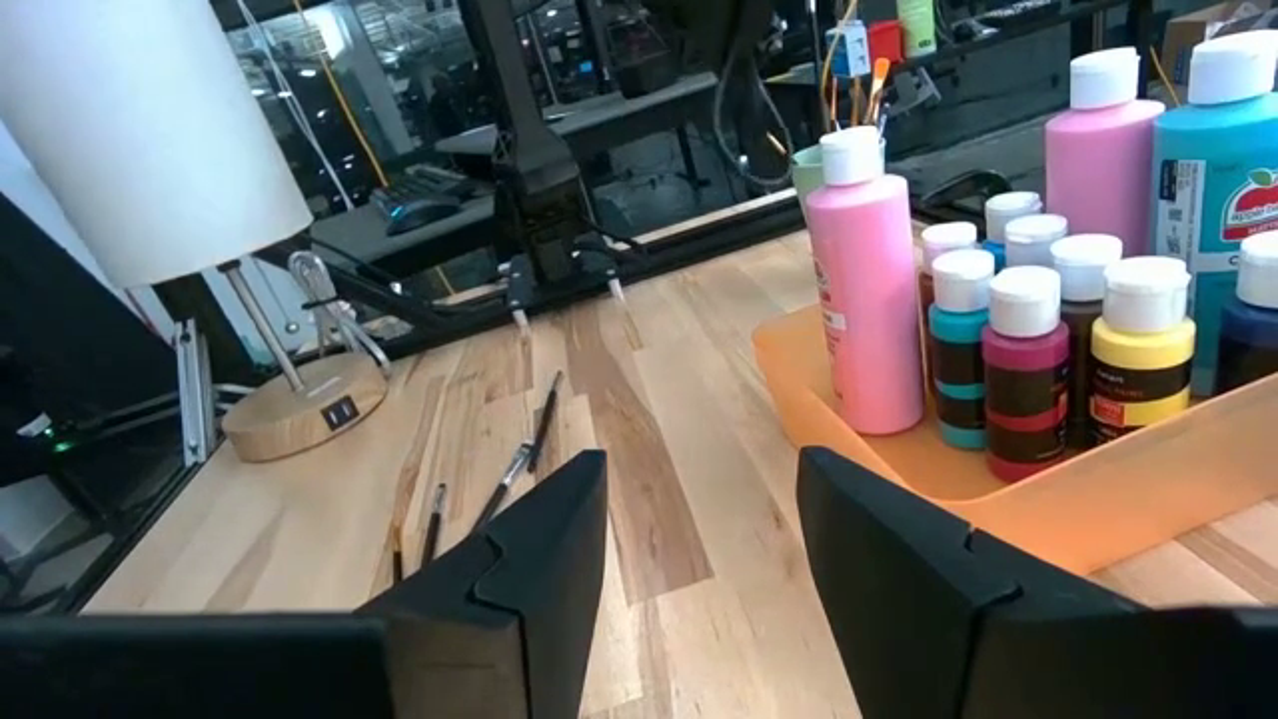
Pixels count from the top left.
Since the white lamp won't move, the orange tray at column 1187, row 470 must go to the left in the image to meet it.
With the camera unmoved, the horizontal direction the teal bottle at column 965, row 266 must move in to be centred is left.
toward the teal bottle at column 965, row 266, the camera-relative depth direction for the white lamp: closer
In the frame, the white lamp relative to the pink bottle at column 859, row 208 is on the left.
